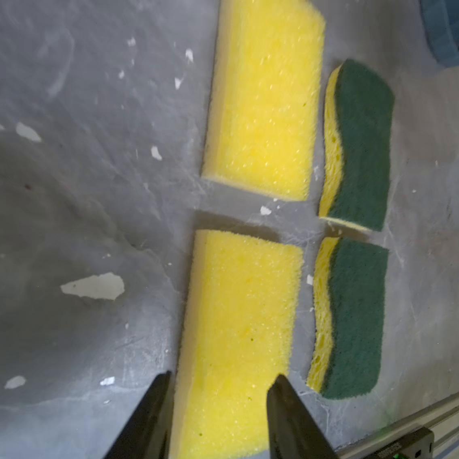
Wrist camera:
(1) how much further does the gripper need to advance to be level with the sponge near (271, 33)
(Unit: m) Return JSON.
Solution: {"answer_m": 0.124}
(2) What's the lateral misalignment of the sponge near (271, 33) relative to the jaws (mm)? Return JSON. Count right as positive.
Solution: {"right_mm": 32}
